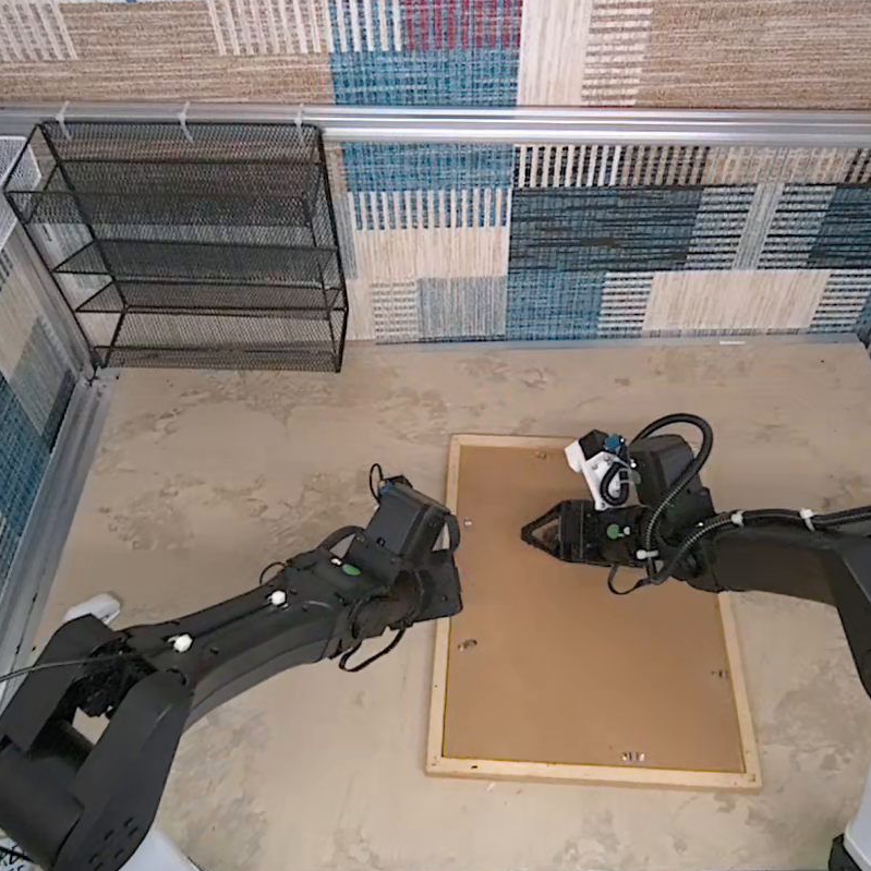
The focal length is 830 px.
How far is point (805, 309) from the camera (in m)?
1.24
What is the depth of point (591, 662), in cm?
90.3
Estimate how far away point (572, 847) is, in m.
0.81
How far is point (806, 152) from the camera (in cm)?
104.6
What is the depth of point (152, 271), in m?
1.16
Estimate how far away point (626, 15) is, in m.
0.90
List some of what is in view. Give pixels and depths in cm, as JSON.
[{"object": "black wire mesh shelf", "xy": [170, 245], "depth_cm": 112.5}]
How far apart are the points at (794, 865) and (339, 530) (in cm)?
54.6
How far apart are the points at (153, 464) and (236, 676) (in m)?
0.63
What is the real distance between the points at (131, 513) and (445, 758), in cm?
50.8
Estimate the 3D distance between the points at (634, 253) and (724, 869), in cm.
76.0
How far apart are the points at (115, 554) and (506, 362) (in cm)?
59.4
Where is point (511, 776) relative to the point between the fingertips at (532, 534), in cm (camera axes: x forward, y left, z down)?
-13.1, 3.4, 22.9
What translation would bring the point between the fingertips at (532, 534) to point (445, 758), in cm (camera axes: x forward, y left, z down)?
-13.2, 10.1, 21.0
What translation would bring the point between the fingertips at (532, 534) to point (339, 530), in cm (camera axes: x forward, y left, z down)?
-24.3, 19.4, -3.5
